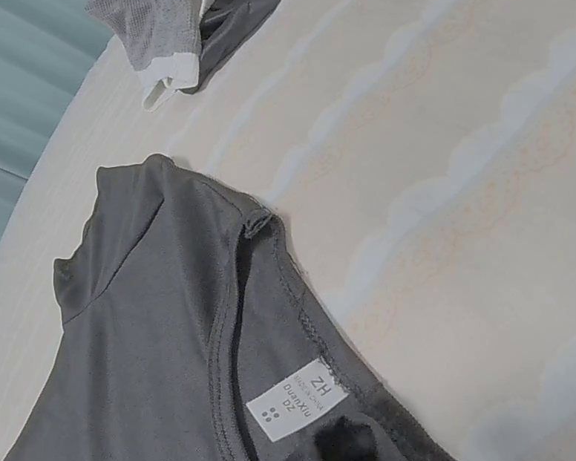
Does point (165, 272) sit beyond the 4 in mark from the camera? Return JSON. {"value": true}
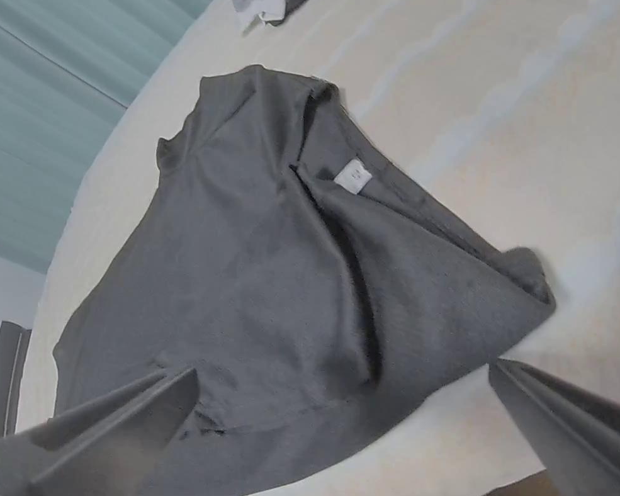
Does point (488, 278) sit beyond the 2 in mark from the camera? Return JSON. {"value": true}
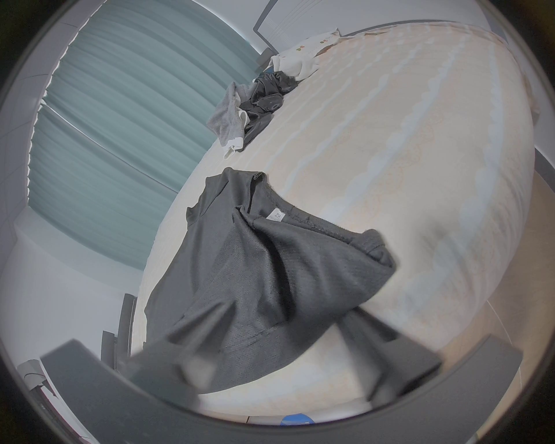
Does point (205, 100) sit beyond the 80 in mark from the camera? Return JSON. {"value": false}
